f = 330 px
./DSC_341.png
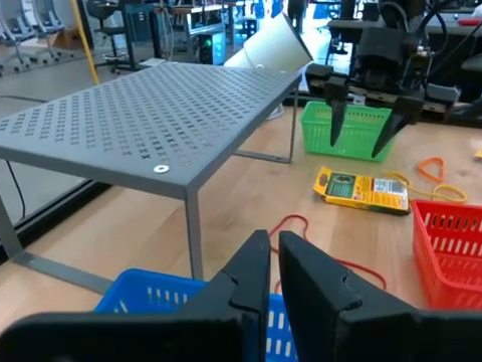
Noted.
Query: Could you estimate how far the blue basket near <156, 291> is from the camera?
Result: Roughly 23.4 centimeters
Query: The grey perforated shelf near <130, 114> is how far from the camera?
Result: Roughly 29.8 centimeters
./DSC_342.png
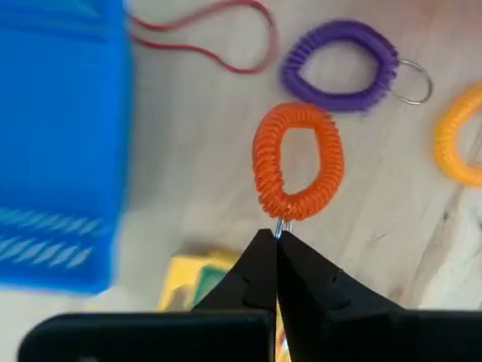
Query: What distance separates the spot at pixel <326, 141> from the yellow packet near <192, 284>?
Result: Roughly 10.6 centimeters
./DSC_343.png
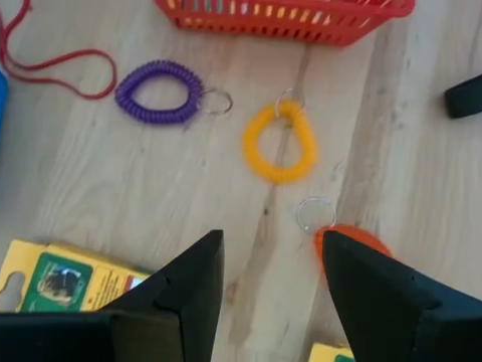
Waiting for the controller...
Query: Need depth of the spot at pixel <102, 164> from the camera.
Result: Roughly 21.3 centimeters
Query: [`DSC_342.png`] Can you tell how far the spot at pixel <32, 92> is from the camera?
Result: Roughly 16.3 centimeters
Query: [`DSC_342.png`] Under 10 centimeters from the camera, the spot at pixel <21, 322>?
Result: No
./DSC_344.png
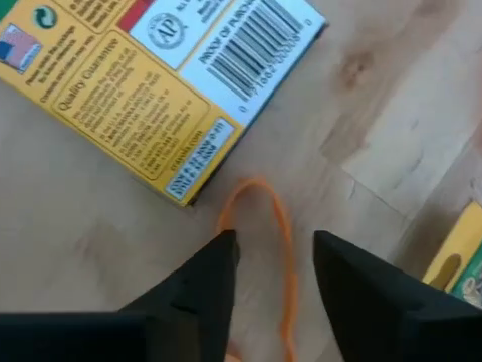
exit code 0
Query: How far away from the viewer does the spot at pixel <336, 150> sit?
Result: Roughly 11.0 centimeters
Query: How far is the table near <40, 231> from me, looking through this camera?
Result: Roughly 10.0 centimeters
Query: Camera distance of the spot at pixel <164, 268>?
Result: Roughly 10.6 centimeters
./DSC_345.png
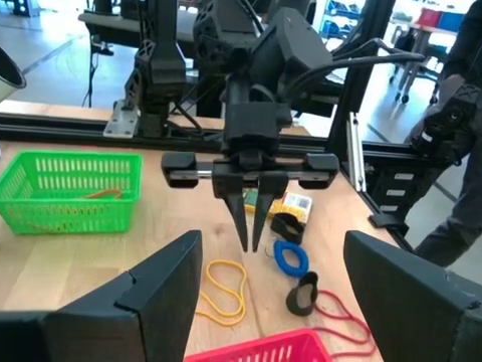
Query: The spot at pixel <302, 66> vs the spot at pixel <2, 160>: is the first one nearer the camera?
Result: Yes
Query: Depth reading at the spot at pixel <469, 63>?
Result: Roughly 66.7 centimeters
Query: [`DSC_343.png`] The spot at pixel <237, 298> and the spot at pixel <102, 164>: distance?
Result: Roughly 12.3 centimeters
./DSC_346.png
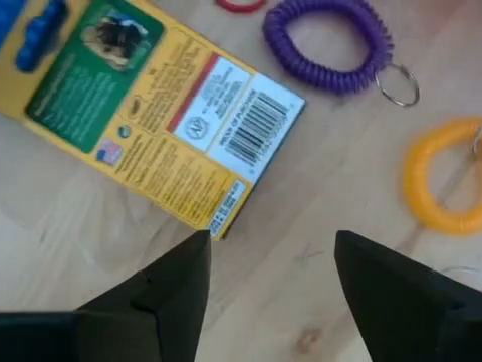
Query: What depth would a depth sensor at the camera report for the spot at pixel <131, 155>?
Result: Roughly 13.5 centimeters
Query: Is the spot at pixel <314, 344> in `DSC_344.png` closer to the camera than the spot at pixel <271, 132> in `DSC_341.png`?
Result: Yes
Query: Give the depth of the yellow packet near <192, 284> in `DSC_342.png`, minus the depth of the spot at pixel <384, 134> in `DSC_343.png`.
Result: -4.5 centimeters
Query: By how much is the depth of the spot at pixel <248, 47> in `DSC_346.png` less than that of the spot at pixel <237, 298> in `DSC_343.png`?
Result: 6.1 centimeters
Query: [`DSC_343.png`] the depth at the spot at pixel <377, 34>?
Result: Roughly 23.1 centimeters
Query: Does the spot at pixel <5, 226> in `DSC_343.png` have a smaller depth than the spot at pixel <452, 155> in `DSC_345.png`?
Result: Yes
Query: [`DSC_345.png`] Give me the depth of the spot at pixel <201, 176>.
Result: Roughly 34.8 centimeters
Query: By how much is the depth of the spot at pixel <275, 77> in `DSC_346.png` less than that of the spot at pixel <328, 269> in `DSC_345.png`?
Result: 25.1 centimeters
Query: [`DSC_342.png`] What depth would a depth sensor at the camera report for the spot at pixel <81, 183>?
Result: Roughly 17.4 centimeters
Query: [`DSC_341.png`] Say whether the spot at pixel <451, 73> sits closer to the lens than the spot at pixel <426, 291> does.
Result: No
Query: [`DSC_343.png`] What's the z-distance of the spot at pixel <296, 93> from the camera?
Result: Roughly 22.3 centimeters
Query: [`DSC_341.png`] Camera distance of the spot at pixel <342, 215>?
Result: Roughly 39.2 centimeters
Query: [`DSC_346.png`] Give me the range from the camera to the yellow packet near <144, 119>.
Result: Roughly 13.5 centimeters
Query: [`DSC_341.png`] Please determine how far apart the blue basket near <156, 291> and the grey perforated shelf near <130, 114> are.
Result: Roughly 15.9 centimeters
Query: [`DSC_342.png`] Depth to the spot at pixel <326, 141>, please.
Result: Roughly 13.1 centimeters
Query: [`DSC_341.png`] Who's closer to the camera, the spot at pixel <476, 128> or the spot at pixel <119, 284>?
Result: The spot at pixel <119, 284>
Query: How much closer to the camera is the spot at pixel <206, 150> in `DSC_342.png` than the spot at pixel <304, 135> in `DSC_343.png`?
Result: 4.6 centimeters
